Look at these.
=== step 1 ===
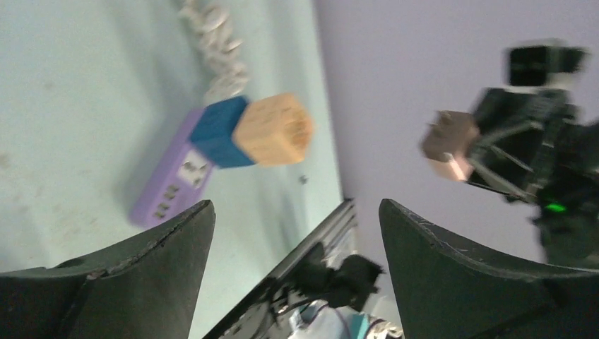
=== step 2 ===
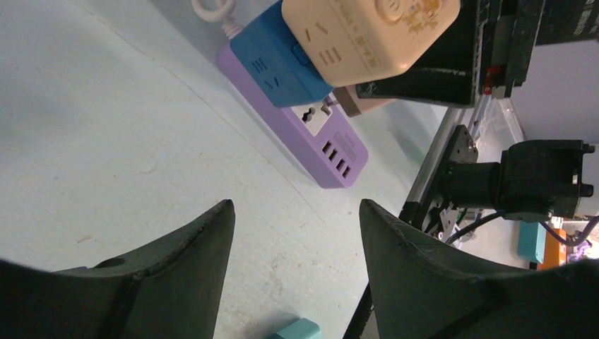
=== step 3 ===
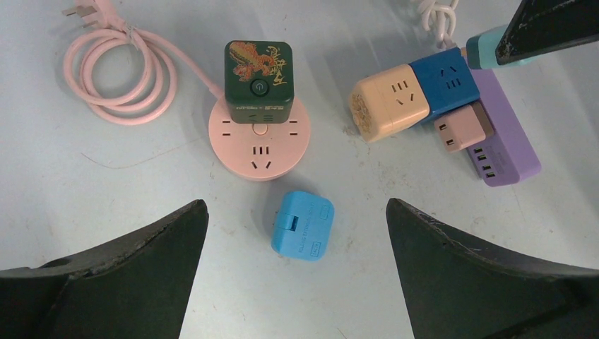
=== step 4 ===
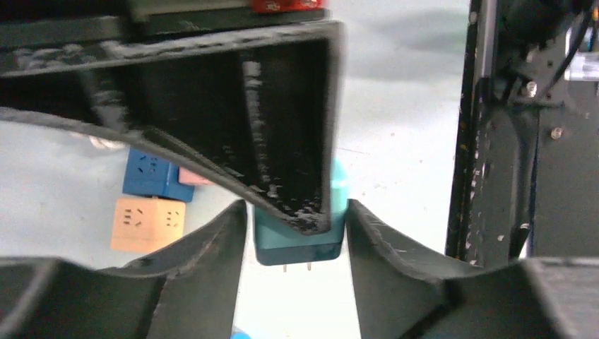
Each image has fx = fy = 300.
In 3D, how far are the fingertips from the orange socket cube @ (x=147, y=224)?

23.3 cm

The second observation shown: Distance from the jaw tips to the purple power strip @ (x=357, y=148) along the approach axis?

11.5 cm

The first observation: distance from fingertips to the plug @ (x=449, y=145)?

14.6 cm

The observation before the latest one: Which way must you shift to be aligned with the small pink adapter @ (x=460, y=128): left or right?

Right

